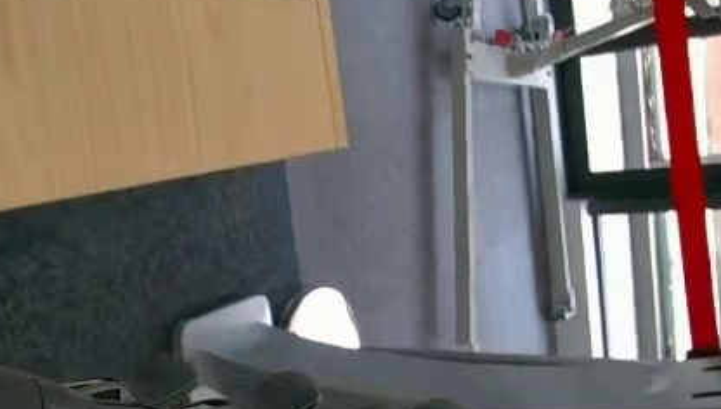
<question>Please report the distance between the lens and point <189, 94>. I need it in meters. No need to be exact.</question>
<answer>roughly 0.5 m</answer>
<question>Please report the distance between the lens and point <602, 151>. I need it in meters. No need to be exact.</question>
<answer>roughly 3.3 m</answer>
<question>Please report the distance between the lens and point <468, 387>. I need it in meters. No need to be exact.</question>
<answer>roughly 1.2 m</answer>
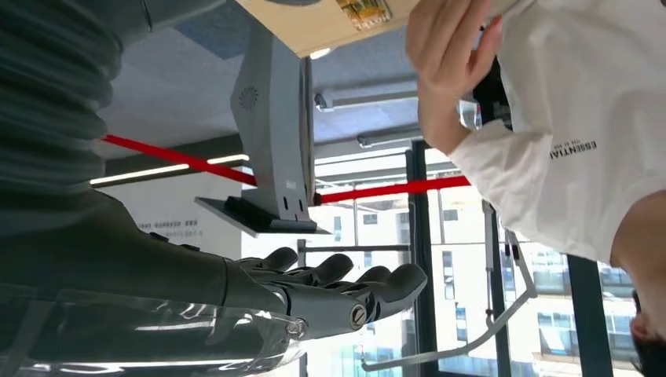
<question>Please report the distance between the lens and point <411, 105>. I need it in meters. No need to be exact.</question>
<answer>roughly 2.6 m</answer>
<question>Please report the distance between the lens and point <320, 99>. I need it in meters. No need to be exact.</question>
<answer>roughly 2.3 m</answer>
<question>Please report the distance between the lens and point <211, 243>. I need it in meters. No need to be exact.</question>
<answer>roughly 2.9 m</answer>
